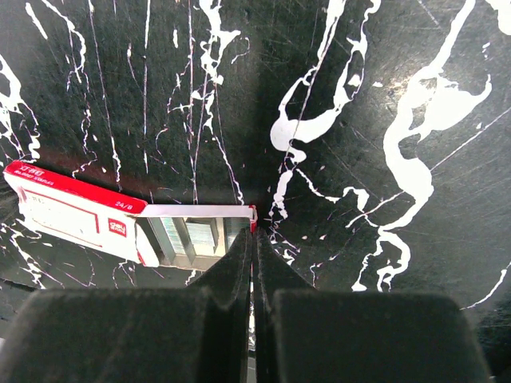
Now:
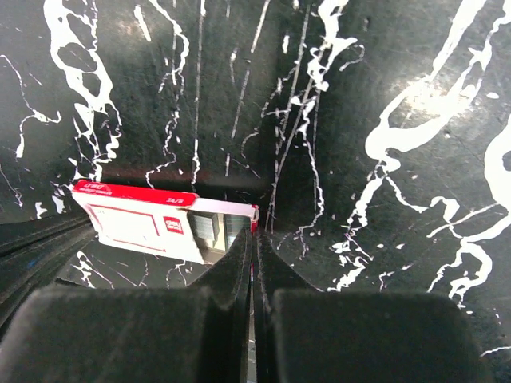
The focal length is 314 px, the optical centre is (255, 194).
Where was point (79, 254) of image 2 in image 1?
[25, 256]
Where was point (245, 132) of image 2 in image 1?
[156, 129]
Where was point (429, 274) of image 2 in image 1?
[355, 264]
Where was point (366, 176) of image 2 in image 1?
[277, 169]
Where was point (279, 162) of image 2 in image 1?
[193, 157]
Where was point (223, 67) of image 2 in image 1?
[122, 63]
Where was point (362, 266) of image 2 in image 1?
[292, 259]
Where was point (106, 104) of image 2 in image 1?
[19, 104]
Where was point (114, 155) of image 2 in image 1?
[38, 156]
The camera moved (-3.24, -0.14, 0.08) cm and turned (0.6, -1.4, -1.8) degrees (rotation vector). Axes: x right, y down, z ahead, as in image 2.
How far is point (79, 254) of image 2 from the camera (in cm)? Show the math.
In image 1: (25, 256)
Lens distortion: small
With the camera's turn undone = (25, 256) rotated by (-0.6, 1.4, 1.8) degrees = (34, 251)
Shift in x = 34 - 79 = -45 px
Pixels from centre = 34 - 255 = -221 px
Depth = (focal length × move right - pixels from centre × move ahead) / shift = (314 × (-3.24) - (-221) × 0.08) / (-45) = (-1017.36 - (-17.68)) / (-45) = -999.68 / (-45) = 22.2 cm
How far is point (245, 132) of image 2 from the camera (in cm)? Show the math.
In image 1: (156, 129)
Lens distortion: small
With the camera's turn undone = (156, 129) rotated by (-0.6, 1.4, 1.8) degrees = (167, 130)
Shift in x = 167 - 245 = -78 px
Pixels from centre = 167 - 255 = -88 px
Depth = (focal length × move right - pixels from centre × move ahead) / shift = (314 × (-3.24) - (-88) × 0.08) / (-78) = (-1017.36 - (-7.04)) / (-78) = -1010.32 / (-78) = 13.0 cm
